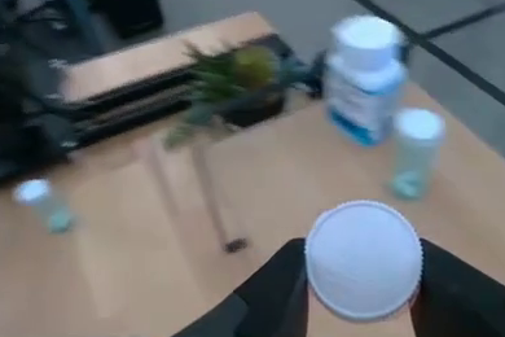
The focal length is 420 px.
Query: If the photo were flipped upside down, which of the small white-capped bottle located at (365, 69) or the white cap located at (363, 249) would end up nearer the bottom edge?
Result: the small white-capped bottle
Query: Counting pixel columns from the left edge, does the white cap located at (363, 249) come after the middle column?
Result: yes
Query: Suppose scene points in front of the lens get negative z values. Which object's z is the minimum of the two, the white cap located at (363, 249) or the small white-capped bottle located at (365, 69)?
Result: the small white-capped bottle
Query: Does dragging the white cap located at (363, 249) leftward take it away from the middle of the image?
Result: no
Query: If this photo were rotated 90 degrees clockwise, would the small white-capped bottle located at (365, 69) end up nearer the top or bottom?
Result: bottom
